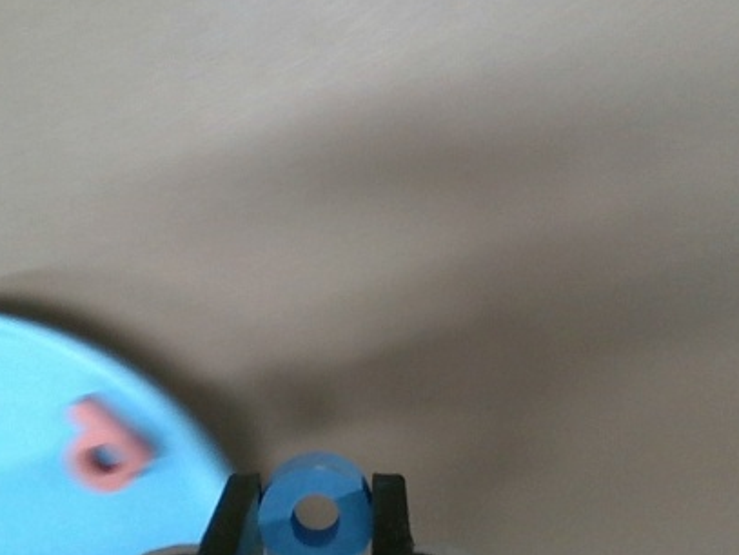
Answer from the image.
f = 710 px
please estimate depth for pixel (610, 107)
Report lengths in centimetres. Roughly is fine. 21 cm
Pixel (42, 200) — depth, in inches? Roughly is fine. 9 in
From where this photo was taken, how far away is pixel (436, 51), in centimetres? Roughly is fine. 21 cm
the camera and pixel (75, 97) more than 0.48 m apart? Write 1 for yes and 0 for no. 0
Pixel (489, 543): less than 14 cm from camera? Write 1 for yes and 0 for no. 0
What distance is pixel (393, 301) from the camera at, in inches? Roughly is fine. 9 in
